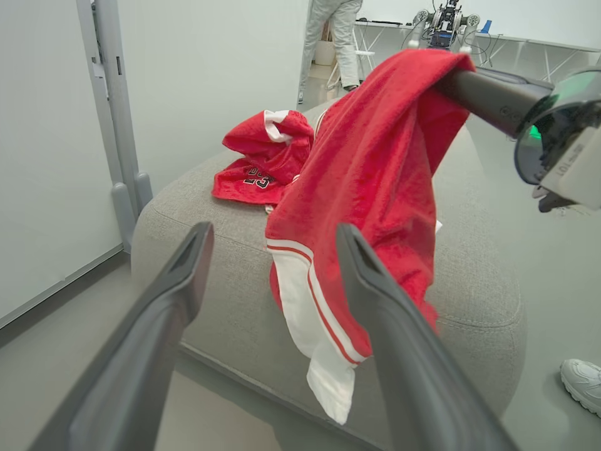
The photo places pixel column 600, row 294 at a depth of 100 centimeters.
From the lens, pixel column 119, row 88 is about 60 centimeters away.
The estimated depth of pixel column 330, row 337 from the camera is 21 centimeters.
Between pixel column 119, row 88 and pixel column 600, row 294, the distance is 147 centimeters.
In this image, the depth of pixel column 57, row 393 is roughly 49 centimeters.
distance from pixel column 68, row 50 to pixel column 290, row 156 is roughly 45 centimeters
